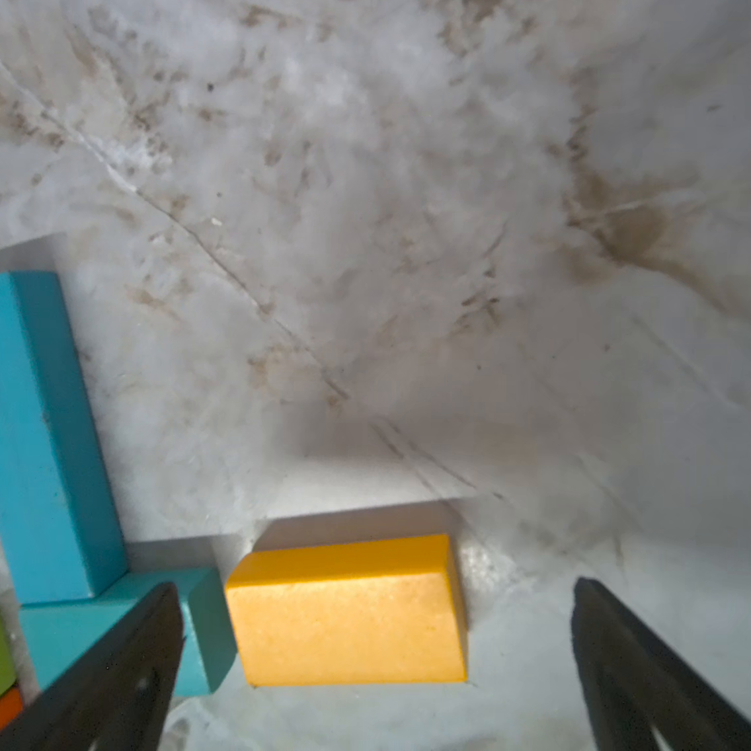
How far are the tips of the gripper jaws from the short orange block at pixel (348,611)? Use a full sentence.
The distance separating the short orange block at pixel (348,611) from the fingertips is 0.8 inches.
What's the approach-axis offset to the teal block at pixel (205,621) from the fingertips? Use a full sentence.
The teal block at pixel (205,621) lies ahead of the gripper tips, along the gripper axis, by 0.7 inches.
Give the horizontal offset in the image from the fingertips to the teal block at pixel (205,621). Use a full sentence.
I need to move sideways to line up with the teal block at pixel (205,621), and the move is 2.0 inches to the left.
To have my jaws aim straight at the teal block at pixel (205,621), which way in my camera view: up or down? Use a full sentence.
As shown by the wrist cam, the gripper reaches the teal block at pixel (205,621) in aim by moving down.
